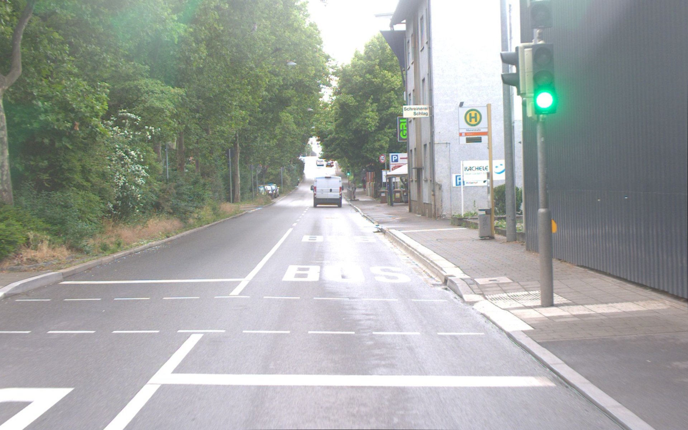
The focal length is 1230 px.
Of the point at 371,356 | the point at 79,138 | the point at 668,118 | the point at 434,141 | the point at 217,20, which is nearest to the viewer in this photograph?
the point at 371,356

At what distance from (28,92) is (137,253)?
456 cm

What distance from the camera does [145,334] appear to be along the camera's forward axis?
515 inches

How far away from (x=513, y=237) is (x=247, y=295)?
1459 cm

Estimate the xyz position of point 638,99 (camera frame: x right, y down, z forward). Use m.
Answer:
(4.08, -1.53, 16.89)

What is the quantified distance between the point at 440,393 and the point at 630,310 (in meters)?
5.74

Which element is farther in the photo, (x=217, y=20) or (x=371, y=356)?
(x=217, y=20)

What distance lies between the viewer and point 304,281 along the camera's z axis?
2050 centimetres

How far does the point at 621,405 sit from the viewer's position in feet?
28.5

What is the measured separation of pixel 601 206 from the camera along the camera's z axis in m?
19.4

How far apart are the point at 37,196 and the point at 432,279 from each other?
347 inches

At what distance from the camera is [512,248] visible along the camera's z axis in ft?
87.3

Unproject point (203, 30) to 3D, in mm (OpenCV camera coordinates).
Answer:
(-4396, -5710, 39101)

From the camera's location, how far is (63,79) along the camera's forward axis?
30.7m

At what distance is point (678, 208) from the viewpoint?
49.4 feet

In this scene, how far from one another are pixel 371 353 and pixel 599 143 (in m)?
9.05

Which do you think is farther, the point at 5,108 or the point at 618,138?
the point at 5,108

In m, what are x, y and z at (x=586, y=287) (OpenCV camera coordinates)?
(3.45, 1.08, 17.27)

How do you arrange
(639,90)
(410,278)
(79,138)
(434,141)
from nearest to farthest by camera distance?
(639,90) → (410,278) → (79,138) → (434,141)

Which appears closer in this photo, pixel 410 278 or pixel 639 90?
pixel 639 90

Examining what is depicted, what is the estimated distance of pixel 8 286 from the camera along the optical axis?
714 inches

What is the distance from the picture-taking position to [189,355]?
11356mm

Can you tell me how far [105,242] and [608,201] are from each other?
41.1 ft
